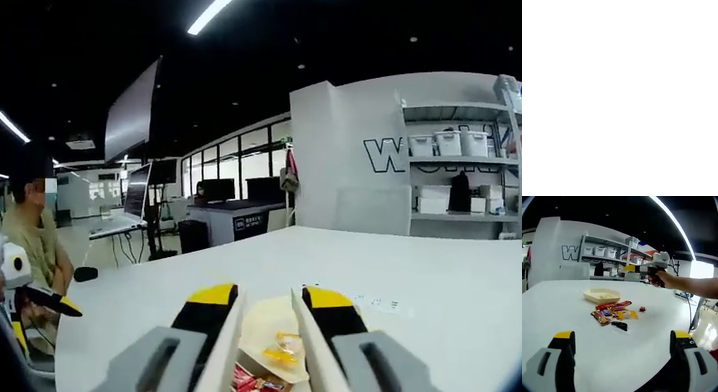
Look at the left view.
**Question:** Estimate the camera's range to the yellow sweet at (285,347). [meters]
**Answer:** About 0.202 meters.

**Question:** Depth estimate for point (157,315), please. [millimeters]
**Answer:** 293 millimeters from the camera.

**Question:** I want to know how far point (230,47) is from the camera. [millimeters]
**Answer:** 1636 millimeters from the camera.

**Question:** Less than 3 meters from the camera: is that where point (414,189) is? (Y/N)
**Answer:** Y

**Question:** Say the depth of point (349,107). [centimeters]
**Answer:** 228.3 centimeters.

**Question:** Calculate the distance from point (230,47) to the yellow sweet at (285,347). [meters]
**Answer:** Just about 2.390 meters.

